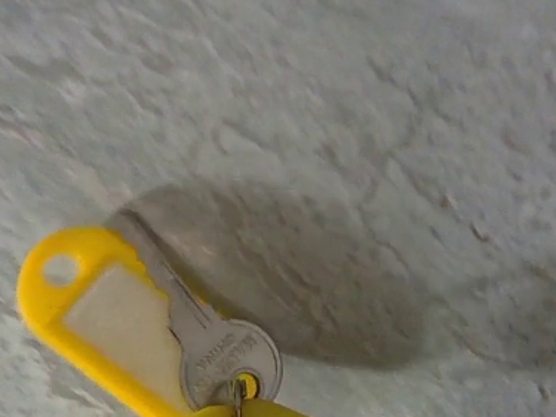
yellow tag position in the image:
100,316
pixel of the keys:
227,361
3D distance between the spot at pixel 415,376 and the spot at pixel 3,392:
3.3 inches
the spot at pixel 273,264 depth from viewpoint:
4.0 inches
